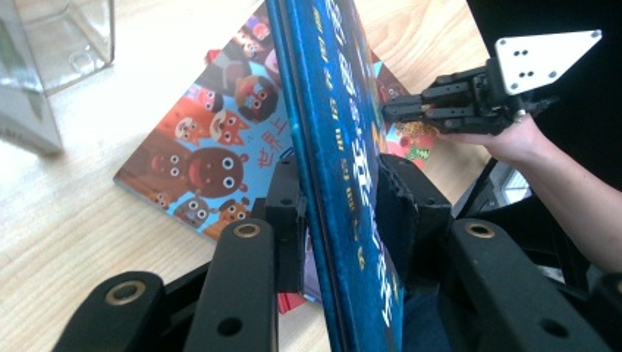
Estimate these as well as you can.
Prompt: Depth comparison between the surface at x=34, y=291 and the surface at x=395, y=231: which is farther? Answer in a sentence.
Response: The surface at x=34, y=291 lies farther out.

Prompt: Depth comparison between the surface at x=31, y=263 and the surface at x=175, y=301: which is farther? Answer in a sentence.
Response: The surface at x=31, y=263 lies farther out.

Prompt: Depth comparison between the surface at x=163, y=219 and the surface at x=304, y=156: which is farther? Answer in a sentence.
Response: The surface at x=163, y=219 lies farther out.

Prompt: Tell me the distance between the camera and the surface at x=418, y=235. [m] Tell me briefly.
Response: Estimated at 0.078 metres.

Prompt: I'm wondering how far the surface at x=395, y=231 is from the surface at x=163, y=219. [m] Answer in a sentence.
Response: My estimate is 0.220 metres.

